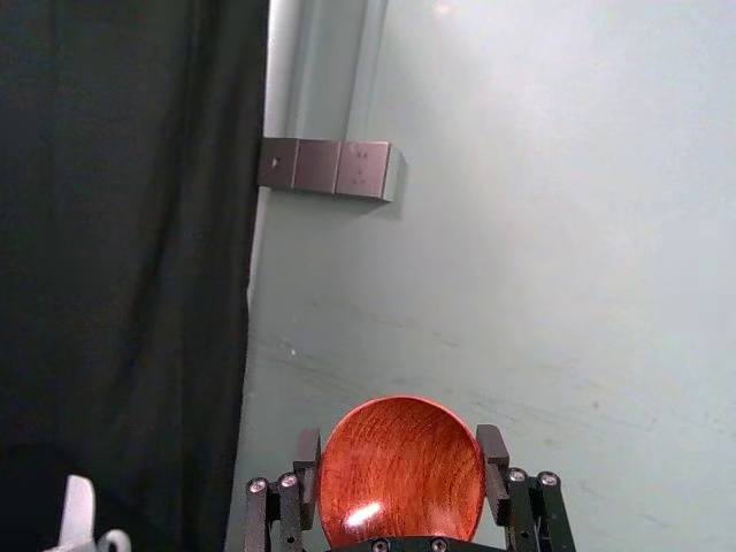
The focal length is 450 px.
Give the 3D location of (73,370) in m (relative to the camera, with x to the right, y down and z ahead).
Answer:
(-0.478, 0.152, 0.729)

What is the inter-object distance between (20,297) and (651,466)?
890 mm

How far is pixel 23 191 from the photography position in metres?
0.628

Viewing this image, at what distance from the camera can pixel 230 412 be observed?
2.868 ft

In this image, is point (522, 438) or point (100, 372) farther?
point (100, 372)

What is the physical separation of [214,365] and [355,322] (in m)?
0.299

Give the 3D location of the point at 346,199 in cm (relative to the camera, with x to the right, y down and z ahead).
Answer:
(-3.5, -13.3, 77.9)

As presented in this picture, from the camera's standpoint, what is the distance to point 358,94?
0.760 meters

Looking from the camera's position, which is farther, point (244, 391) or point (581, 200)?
point (244, 391)

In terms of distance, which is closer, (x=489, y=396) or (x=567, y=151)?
(x=567, y=151)

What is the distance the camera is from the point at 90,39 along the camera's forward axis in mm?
658

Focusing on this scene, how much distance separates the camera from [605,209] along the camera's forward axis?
0.584 metres

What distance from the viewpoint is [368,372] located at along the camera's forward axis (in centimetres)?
76.3

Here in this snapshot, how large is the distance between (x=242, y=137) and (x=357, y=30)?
10.57 inches

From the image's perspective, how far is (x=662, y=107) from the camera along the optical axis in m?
0.547

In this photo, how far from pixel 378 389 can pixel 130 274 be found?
46.0 cm

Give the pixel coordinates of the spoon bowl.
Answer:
(404, 465)

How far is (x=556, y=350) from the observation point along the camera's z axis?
2.022ft
